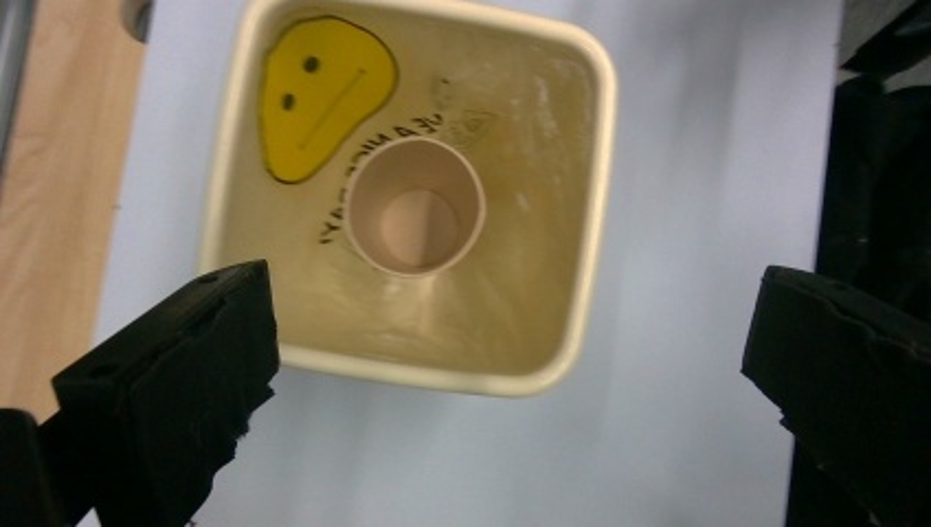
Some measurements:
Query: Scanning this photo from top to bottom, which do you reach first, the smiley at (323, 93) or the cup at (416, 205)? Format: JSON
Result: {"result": "the smiley"}
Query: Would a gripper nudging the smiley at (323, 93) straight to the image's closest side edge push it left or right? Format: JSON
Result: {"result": "left"}
